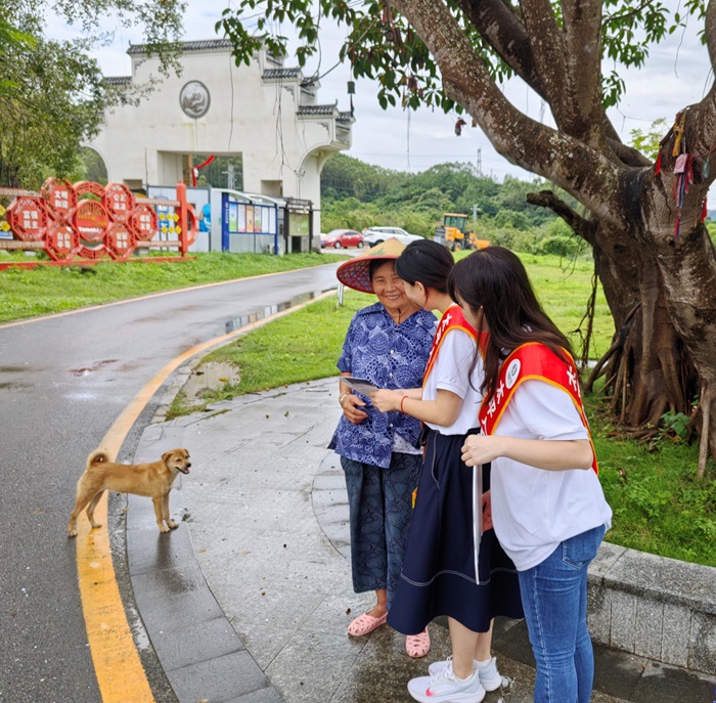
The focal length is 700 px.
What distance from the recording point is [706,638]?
2756mm

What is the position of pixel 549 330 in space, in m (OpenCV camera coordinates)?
(0.58, -0.07, 2.11)

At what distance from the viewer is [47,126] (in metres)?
15.8

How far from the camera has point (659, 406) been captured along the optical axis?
5.04 m

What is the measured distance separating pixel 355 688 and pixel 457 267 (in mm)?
1703

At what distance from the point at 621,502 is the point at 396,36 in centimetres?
415

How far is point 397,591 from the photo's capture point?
2492mm

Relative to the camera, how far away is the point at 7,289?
14344 mm

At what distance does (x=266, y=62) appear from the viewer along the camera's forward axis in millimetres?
29875

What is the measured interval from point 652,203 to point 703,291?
634mm

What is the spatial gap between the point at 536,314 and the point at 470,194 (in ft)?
197

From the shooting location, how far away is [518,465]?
2096 mm

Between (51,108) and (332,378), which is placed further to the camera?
(51,108)

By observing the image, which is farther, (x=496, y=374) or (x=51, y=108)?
(x=51, y=108)

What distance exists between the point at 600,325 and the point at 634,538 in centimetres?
963

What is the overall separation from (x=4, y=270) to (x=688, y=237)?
1607 cm

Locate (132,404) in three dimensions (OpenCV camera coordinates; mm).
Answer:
(-2261, 533, 6969)

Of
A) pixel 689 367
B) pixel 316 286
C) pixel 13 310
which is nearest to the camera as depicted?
pixel 689 367

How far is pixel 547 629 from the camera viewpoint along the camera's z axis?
2104mm

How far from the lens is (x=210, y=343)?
10320 millimetres

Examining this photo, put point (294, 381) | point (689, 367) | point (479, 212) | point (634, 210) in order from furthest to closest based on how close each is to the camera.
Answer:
1. point (479, 212)
2. point (294, 381)
3. point (689, 367)
4. point (634, 210)

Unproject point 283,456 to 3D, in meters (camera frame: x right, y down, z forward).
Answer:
(-0.58, 0.82, 5.44)

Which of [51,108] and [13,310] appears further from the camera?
[51,108]
